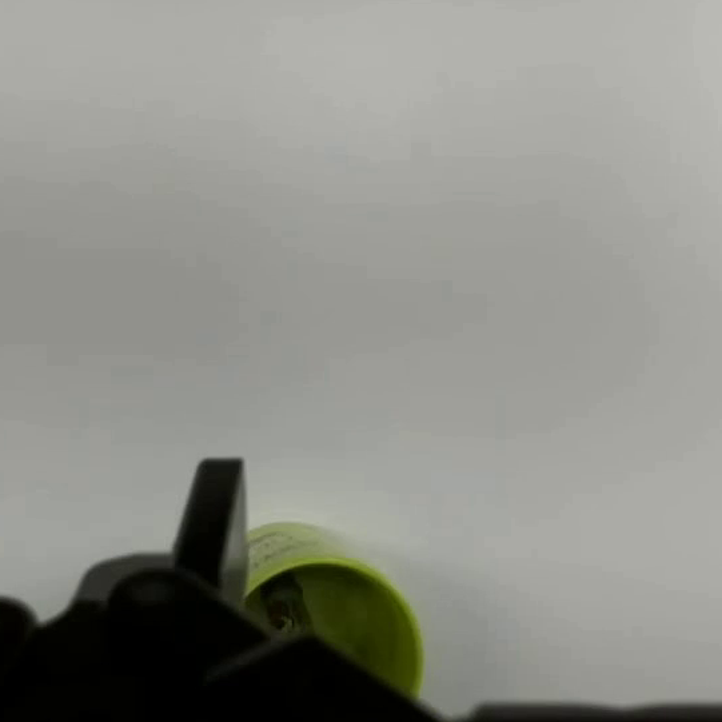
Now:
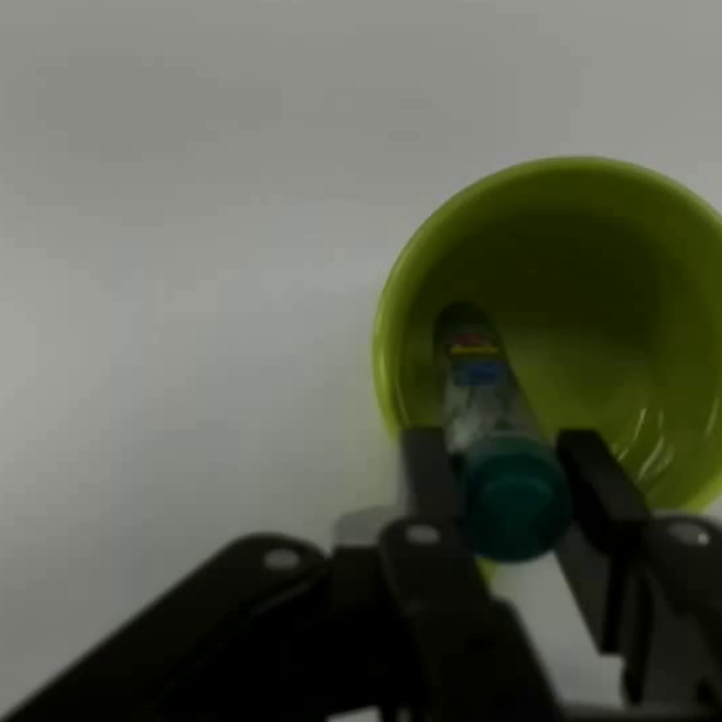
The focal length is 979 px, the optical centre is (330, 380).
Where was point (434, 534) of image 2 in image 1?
on the gripper
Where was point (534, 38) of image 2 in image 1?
[256, 355]
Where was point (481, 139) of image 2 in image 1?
[223, 424]
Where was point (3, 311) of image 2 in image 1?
out of view
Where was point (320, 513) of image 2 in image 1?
hidden
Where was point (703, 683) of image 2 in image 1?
on the gripper
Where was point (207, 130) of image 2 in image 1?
[33, 425]
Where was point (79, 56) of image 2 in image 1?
out of view
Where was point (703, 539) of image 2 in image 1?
on the gripper
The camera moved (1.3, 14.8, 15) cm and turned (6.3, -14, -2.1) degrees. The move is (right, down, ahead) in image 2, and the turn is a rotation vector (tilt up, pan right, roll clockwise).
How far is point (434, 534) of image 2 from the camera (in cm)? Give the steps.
In image 1: it moves with the camera, so can't triangulate
Depth by eye ≈ 12.7 cm
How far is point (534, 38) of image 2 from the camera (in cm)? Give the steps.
In image 1: (256, 355)
Lens distortion: small
Without the rotation = (256, 355) rotated by (-6.3, 14, 2.1) degrees = (496, 465)
Disparity in y = 465 - 38 = 427 px
Pixels from centre = 465 - 380 = 85 px
Depth = (focal length * move down - pixels from centre * move ahead) / disparity = (979 * 14.8 - 85 * 15) / 427 = (14489.2 - 1275) / 427 = 13214.2 / 427 = 30.9 cm
